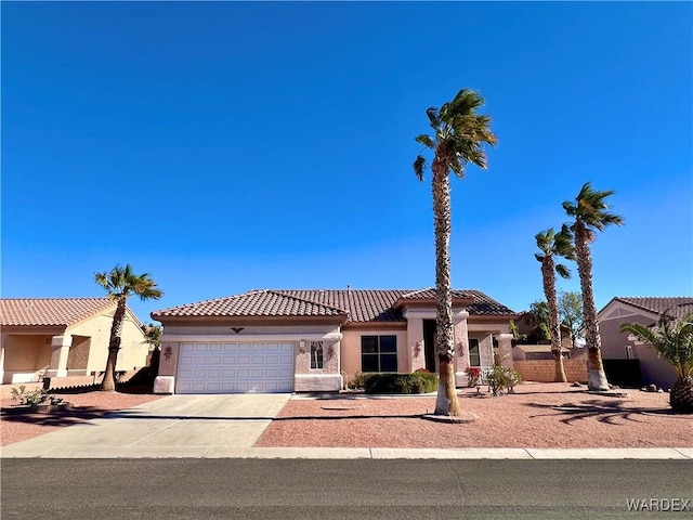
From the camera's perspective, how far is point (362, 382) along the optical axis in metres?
20.6

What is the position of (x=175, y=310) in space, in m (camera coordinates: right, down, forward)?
(-8.39, 2.48, 20.23)

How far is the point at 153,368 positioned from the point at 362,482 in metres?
20.0

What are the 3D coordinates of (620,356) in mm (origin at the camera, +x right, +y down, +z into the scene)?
(19818, 6997, 29688)

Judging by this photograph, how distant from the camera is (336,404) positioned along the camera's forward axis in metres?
15.4

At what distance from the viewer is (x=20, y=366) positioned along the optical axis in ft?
90.8

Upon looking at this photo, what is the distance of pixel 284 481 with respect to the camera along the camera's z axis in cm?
686

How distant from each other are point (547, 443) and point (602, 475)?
2239 millimetres

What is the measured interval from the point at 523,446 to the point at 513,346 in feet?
110

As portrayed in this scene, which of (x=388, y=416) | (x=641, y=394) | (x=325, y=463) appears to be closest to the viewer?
(x=325, y=463)

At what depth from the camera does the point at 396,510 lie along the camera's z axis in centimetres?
566

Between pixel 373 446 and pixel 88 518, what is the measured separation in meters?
5.53

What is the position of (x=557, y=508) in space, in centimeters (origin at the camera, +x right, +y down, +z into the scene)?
(294, 347, 573)

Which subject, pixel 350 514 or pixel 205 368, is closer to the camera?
pixel 350 514

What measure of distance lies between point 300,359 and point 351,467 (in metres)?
12.5

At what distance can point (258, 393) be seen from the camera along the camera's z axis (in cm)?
1931

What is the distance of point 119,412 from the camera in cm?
1413

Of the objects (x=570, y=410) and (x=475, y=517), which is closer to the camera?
(x=475, y=517)

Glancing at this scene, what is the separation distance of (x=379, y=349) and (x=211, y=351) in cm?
887

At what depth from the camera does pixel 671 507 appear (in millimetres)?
5836

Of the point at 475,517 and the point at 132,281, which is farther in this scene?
the point at 132,281

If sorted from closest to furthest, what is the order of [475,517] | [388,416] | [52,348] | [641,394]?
[475,517] → [388,416] → [641,394] → [52,348]

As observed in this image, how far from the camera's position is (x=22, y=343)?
2823cm
